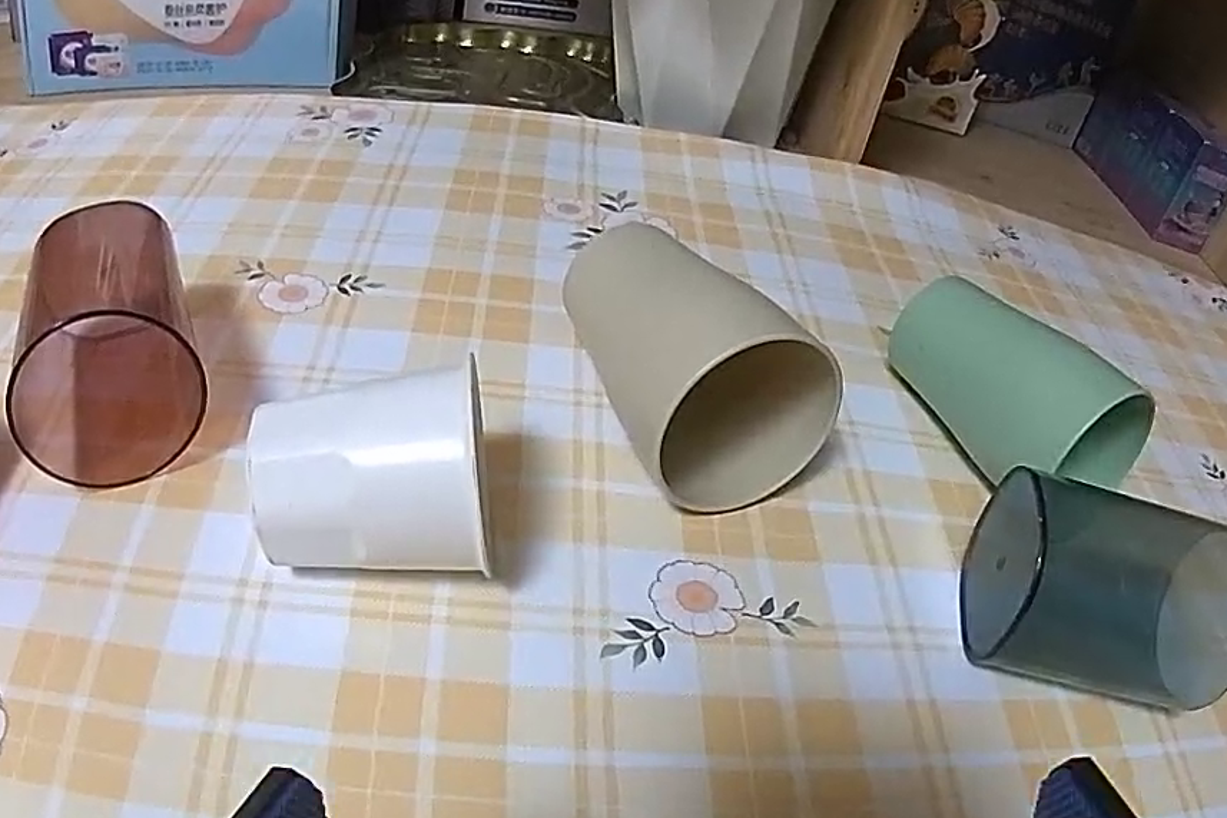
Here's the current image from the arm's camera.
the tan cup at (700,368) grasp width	6.3 centimetres
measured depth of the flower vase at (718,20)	47.6 centimetres
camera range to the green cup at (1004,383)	31.9 centimetres
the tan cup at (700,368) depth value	25.7 centimetres
